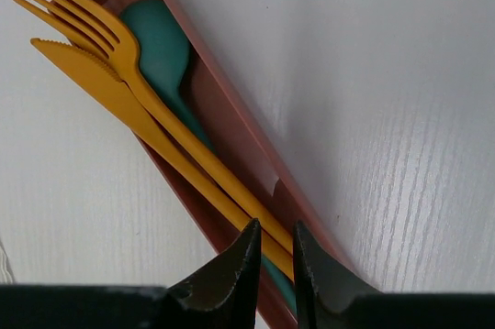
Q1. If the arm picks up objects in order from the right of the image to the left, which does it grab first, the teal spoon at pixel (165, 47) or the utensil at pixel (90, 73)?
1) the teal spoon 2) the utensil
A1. 1)

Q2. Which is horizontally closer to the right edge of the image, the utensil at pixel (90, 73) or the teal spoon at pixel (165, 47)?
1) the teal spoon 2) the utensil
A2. 1)

